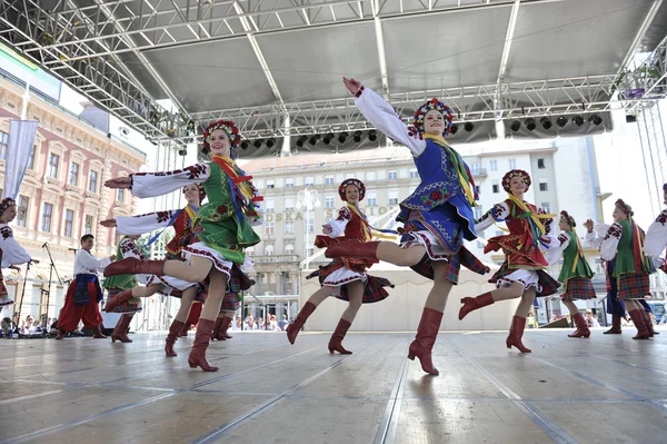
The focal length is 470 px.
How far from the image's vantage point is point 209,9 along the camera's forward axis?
750 cm

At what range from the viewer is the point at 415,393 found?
1563 mm

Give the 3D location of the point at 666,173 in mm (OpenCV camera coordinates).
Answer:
(7262, -1067, 10336)

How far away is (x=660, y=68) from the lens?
870 centimetres

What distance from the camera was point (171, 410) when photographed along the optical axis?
50.1 inches

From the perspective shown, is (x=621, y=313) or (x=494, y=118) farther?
(x=494, y=118)

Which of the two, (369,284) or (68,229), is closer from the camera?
(369,284)

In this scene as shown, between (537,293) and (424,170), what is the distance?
211 cm

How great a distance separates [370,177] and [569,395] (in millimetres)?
36090

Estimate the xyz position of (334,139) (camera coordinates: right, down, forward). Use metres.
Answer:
(0.01, -1.96, 11.31)

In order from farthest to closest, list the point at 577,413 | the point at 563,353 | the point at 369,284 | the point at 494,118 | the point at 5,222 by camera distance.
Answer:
the point at 494,118 → the point at 5,222 → the point at 369,284 → the point at 563,353 → the point at 577,413

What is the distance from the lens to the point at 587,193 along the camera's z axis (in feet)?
116

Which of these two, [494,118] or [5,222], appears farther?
[494,118]

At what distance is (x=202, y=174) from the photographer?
8.27 feet

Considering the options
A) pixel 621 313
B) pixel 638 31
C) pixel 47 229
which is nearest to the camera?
pixel 621 313

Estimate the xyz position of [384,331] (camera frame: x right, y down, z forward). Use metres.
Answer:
(1.17, 2.52, 10.95)

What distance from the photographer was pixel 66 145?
68.2ft

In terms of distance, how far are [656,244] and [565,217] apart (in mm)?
1860

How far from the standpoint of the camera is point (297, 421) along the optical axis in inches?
44.9

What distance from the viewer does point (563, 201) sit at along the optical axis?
36.0 m

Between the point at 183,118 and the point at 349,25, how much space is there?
15.9ft

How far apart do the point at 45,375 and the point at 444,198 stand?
1989mm

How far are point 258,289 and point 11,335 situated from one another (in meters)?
28.7
